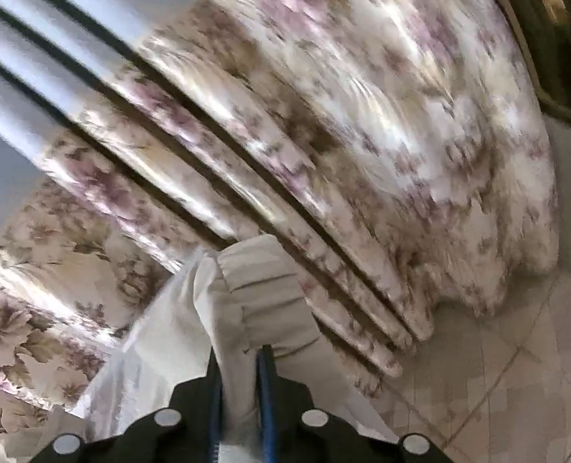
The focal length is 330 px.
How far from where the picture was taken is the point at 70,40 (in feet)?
0.994

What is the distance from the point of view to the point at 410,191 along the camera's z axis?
519 mm

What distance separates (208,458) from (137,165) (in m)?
0.397

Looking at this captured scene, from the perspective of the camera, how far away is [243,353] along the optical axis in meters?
0.110

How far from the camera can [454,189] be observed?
0.488 meters

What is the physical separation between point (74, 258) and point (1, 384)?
1.005 feet

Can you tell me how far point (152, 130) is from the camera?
39.6 centimetres

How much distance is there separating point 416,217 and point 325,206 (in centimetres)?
18.1

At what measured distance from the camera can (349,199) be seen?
58.8 centimetres

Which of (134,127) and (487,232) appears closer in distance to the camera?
(134,127)

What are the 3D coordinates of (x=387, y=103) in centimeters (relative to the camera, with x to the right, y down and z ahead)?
(14.1, -17.4, 41.2)

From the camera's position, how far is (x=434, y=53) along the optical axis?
38.2cm

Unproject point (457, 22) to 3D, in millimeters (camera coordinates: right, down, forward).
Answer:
(255, -301, 358)

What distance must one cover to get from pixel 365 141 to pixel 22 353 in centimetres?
69.4

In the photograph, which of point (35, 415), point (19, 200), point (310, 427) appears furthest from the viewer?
point (35, 415)

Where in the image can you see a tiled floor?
[562,426]

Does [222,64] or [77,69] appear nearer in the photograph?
[77,69]

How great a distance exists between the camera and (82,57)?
0.319 meters
